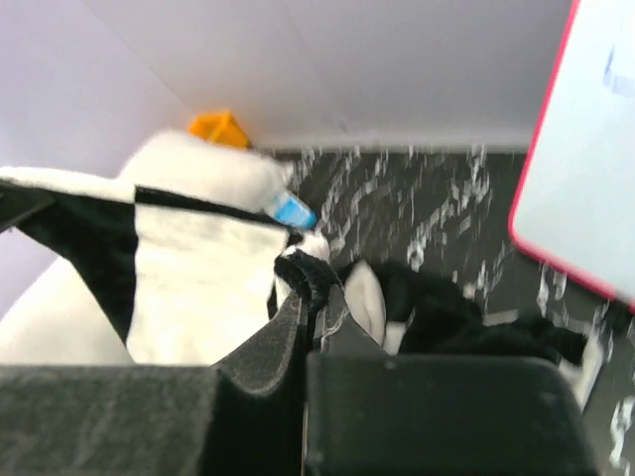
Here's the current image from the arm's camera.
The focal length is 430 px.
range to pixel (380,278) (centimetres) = 45.3
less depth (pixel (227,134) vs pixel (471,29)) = pixel (471,29)
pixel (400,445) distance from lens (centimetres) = 3.0
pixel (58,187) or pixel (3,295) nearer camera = pixel (58,187)
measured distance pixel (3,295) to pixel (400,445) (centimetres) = 91.3
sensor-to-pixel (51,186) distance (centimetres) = 36.2
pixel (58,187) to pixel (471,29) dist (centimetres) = 44.4
